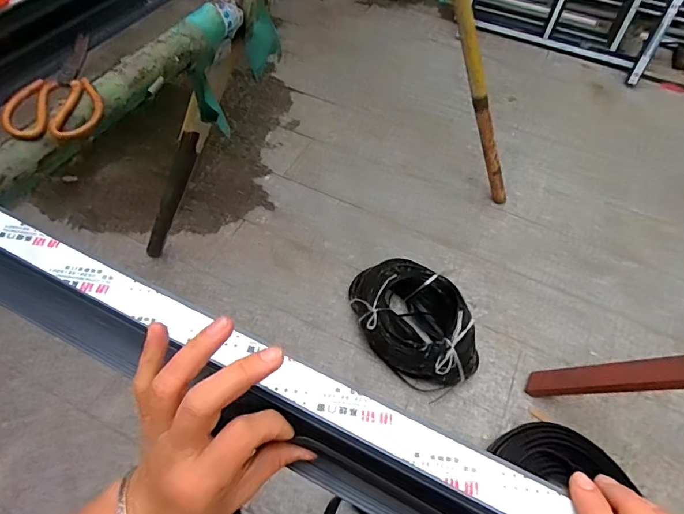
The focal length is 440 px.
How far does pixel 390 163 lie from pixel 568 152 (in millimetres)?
951

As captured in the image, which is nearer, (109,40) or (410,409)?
(109,40)

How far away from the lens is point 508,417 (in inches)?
55.61

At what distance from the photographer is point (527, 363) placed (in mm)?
1534

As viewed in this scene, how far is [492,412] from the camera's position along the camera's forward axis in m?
1.422

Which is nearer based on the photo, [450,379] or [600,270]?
[450,379]

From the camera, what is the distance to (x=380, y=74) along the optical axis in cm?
250.8

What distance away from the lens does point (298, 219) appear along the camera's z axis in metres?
1.812

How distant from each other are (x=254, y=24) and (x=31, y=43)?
338mm

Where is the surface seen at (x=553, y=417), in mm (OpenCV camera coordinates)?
(675, 511, 1417)

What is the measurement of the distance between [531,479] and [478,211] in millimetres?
1777

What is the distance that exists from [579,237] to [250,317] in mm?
1405

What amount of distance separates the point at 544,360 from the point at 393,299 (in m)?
0.560

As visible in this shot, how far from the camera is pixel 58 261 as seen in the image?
31.9cm

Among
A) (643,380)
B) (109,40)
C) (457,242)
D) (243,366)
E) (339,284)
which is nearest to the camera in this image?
(243,366)

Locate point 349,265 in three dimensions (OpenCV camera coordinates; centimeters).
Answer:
(3.0, 3.4, 169.7)

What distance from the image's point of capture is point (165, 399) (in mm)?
250

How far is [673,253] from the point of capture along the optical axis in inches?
73.77

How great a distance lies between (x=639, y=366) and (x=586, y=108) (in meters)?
1.760

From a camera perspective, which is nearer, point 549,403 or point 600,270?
point 549,403

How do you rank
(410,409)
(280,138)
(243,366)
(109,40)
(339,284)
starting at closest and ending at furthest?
(243,366) < (109,40) < (410,409) < (339,284) < (280,138)

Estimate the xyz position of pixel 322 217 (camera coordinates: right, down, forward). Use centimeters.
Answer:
(-8.2, -16.3, 182.7)

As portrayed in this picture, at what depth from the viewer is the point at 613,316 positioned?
1678 millimetres
